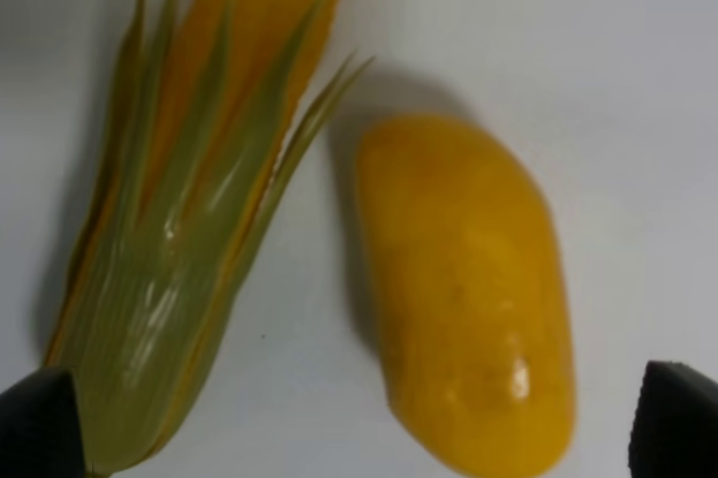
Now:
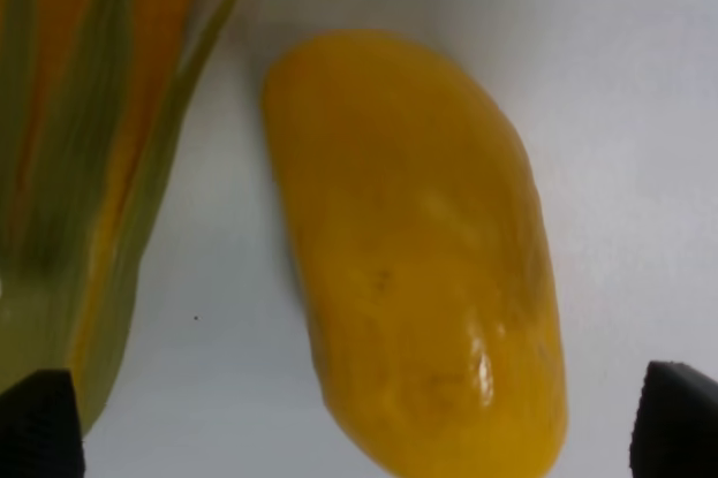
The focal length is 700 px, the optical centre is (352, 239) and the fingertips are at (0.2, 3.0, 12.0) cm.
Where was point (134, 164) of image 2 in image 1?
[257, 204]
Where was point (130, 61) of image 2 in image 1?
[279, 124]
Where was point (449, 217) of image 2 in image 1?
[505, 247]
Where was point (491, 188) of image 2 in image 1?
[533, 227]
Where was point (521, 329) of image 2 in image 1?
[550, 339]
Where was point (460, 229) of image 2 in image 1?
[510, 256]
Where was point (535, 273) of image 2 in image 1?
[559, 295]
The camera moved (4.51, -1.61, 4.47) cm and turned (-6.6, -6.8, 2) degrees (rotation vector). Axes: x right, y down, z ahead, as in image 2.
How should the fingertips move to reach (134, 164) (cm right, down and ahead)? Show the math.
Same point in image 1: (257, 204)
Lens distortion: small
Without the rotation = (257, 204) rotated by (6.6, 6.8, -2) degrees = (338, 125)
Parallax in x = 338 − 134 = 204 px
Pixels from centre = 338 − 352 = -14 px
Depth = (focal length × move right − pixels from centre × move ahead) / parallax = (700 × 4.51 − (-14) × 4.47) / 204 = (3157 − (-62.58)) / 204 = 3219.58 / 204 = 15.8 cm
Right of the camera = (x − centre x) × depth / focal length = (134 − 352) × 15.8 / 700 = -4.9 cm
Down from the camera = (y − centre y) × depth / focal length = (164 − 239) × 15.8 / 700 = -1.7 cm
Offset = (right, down, depth) − fingertips = (-4.9, -1.7, 15.8) − (0.2, 3.0, 12.0) = (-5.1, -4.7, 3.8) cm
Is that point where the fingertips would close? no
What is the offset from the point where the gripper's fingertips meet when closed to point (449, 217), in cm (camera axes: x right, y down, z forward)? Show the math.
Same point in image 1: (505, 247)
Lens distortion: small
Without the rotation = (505, 247) rotated by (6.6, 6.8, -2) degrees = (595, 158)
Parallax in x = 595 − 449 = 146 px
Pixels from centre = 595 − 352 = 243 px
Depth = (focal length × move right − pixels from centre × move ahead) / parallax = (700 × 4.51 − 243 × 4.47) / 146 = (3157 − 1086.21) / 146 = 2070.79 / 146 = 14.2 cm
Right of the camera = (x − centre x) × depth / focal length = (449 − 352) × 14.2 / 700 = 2.0 cm
Down from the camera = (y − centre y) × depth / focal length = (217 − 239) × 14.2 / 700 = -0.4 cm
Offset = (right, down, depth) − fingertips = (2.0, -0.4, 14.2) − (0.2, 3.0, 12.0) = (1.8, -3.4, 2.2) cm
Is that point where the fingertips would close? no
